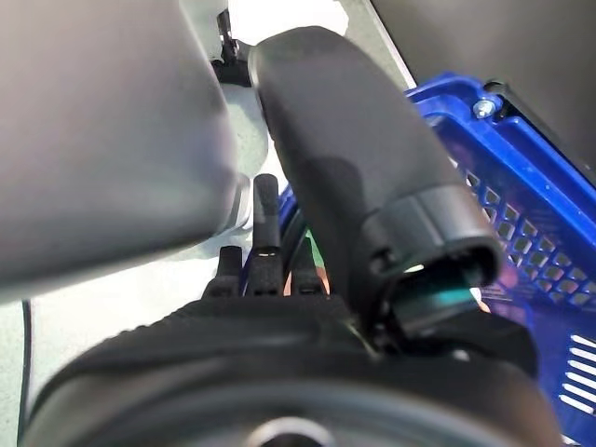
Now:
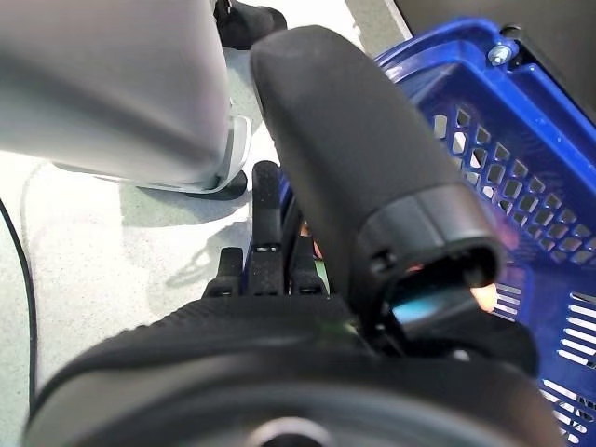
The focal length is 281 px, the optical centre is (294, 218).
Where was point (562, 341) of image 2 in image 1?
[563, 385]
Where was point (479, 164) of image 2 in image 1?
hidden
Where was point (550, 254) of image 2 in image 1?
[548, 295]
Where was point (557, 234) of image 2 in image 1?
[553, 276]
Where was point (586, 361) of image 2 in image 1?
[590, 409]
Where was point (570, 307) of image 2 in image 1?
[571, 350]
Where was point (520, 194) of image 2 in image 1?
[513, 235]
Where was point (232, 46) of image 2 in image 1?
[238, 82]
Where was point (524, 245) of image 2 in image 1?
[522, 284]
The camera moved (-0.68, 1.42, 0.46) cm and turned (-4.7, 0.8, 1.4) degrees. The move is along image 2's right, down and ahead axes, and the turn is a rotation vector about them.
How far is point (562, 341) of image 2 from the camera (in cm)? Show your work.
Match in image 1: (563, 385)
Lens distortion: too large to triangulate
Depth ≈ 34.1 cm
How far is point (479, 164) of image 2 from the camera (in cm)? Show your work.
Match in image 1: hidden, so can't triangulate
Depth ≈ 29.8 cm
